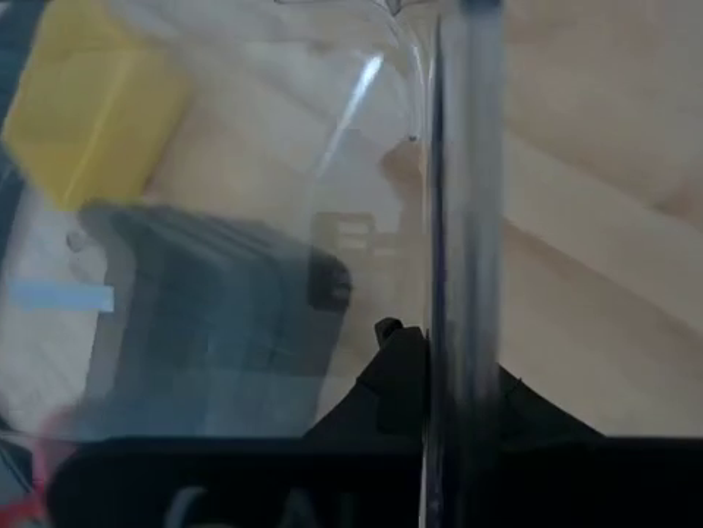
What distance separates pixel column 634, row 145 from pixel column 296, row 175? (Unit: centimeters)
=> about 23.2 cm
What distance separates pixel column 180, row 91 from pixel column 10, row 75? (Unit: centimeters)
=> about 17.5 cm
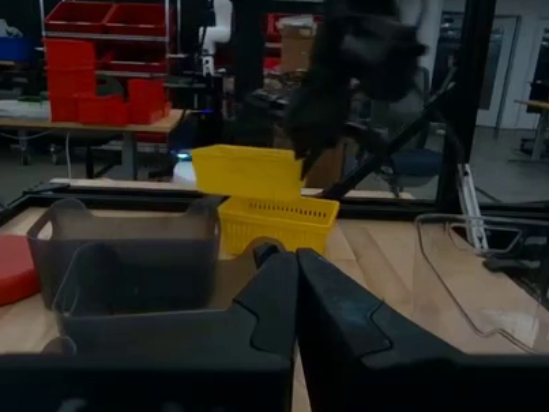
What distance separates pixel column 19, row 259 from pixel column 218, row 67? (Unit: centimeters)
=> about 206.3 cm
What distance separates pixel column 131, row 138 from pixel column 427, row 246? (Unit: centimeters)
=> about 198.3 cm
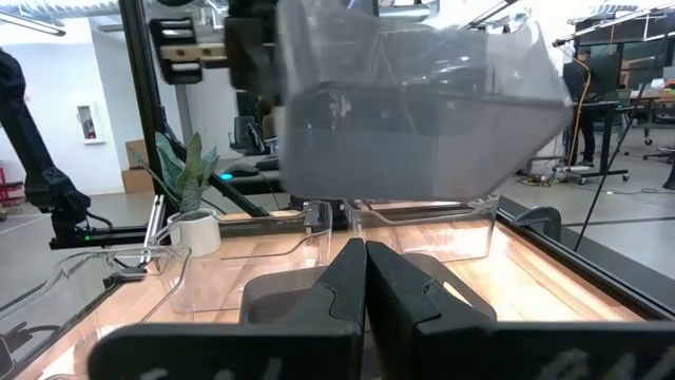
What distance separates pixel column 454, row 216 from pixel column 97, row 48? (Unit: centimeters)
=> about 559.2 cm
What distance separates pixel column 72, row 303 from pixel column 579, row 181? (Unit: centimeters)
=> about 455.3 cm
